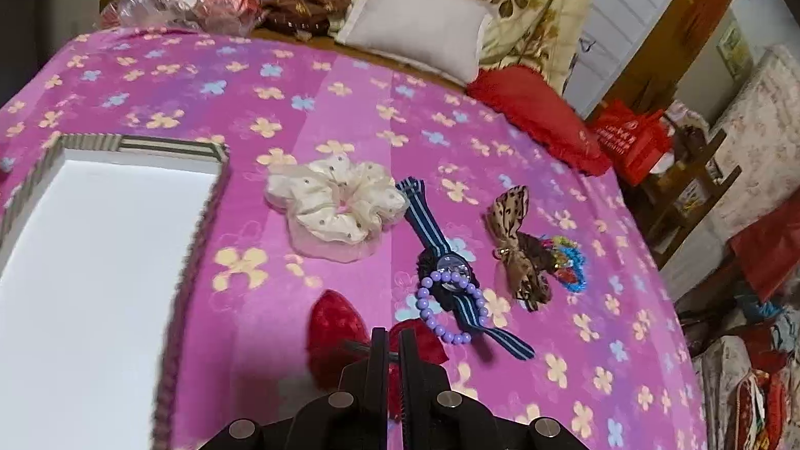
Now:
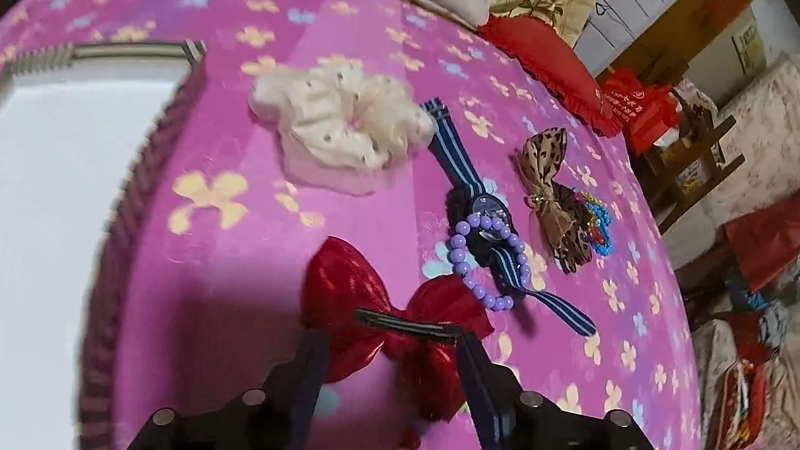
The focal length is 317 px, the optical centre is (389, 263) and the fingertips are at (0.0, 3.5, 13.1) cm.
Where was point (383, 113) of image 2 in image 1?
[362, 200]
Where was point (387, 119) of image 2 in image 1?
[365, 205]
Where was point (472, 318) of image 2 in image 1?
[430, 350]
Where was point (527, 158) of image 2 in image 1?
[494, 216]
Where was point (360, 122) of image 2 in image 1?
[347, 205]
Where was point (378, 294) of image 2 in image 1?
[360, 331]
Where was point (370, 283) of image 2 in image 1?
[355, 323]
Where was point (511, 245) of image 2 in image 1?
[469, 292]
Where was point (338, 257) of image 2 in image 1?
[332, 305]
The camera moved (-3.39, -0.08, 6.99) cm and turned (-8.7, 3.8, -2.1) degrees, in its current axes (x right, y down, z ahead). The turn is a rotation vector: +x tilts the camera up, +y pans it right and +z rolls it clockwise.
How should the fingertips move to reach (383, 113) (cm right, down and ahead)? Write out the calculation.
Same point in image 1: (362, 200)
Lens distortion: small
With the camera's turn undone = (362, 200) rotated by (8.7, -3.8, 2.1) degrees = (342, 146)
Shift in x = 342 - 383 = -41 px
Pixels from centre = 342 - 389 = -47 px
Depth = (focal length · move right - pixels from centre · move ahead) / shift = (317 · (-3.39) - (-47) · 6.99) / (-41) = (-1074.63 - (-328.53)) / (-41) = -746.1 / (-41) = 18.2 cm
Right of the camera ≈ -0.4 cm
Down from the camera ≈ -9.3 cm
Offset = (right, down, depth) - fingertips = (-0.4, -9.3, 18.2) - (0.0, 3.5, 13.1) = (-0.4, -12.8, 5.1) cm
Between the fingers? no
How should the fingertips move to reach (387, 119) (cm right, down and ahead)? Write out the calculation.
Same point in image 1: (365, 205)
Lens distortion: small
With the camera's turn undone = (365, 205) rotated by (8.7, -3.8, 2.1) degrees = (345, 151)
Shift in x = 345 - 387 = -42 px
Pixels from centre = 345 - 389 = -44 px
Depth = (focal length · move right - pixels from centre · move ahead) / shift = (317 · (-3.39) - (-44) · 6.99) / (-42) = (-1074.63 - (-307.56)) / (-42) = -767.07 / (-42) = 18.3 cm
Right of the camera ≈ -0.1 cm
Down from the camera ≈ -9.0 cm
Offset = (right, down, depth) - fingertips = (-0.1, -9.0, 18.3) - (0.0, 3.5, 13.1) = (-0.1, -12.5, 5.2) cm
Between the fingers? no
